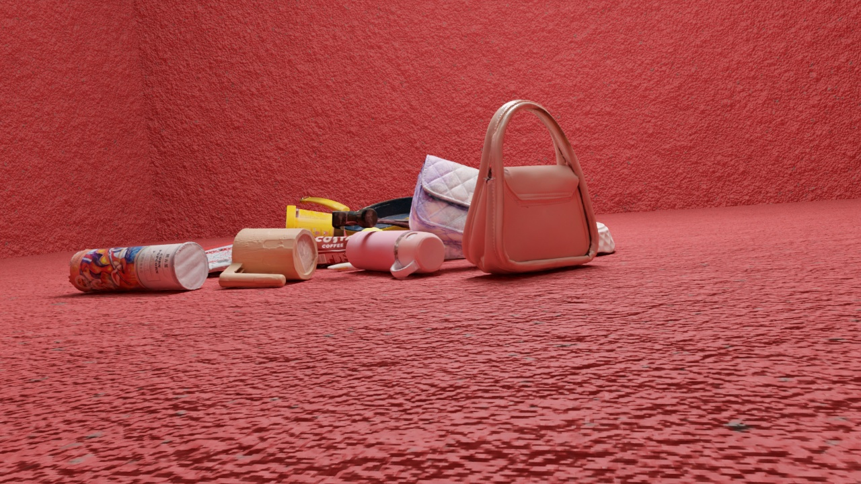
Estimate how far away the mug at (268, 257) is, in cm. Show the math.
Edge pixels: (231, 257), (317, 257)
Real size parallel to the image plane ≈ 13.0 cm
Apparent size = 317 - 231 = 86 px
Focal length ≈ 620 px
Distance = focal length × real size / apparent size = 620 × 13.0 / 86 = 93.7 cm
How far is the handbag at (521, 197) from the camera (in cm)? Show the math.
Edge pixels: (529, 100), (529, 272)
Real size parallel to the image plane ≈ 23.5 cm
Apparent size = 272 - 100 = 172 px
Distance = focal length × real size / apparent size = 620 × 23.5 / 172 = 84.7 cm
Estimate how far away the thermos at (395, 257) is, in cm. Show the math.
Edge pixels: (346, 255), (445, 252)
Real size parallel to the image plane ≈ 15.2 cm
Apparent size = √((445 - 346)² + (255 - 252)²) = 99 px
Distance = focal length × real size / apparent size = 620 × 15.2 / 99 = 95.2 cm
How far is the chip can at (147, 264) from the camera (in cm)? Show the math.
Edge pixels: (70, 267), (208, 266)
Real size parallel to the image plane ≈ 21.1 cm
Apparent size = √((208 - 70)² + (267 - 266)²) = 138 px
Distance = focal length × real size / apparent size = 620 × 21.1 / 138 = 94.8 cm
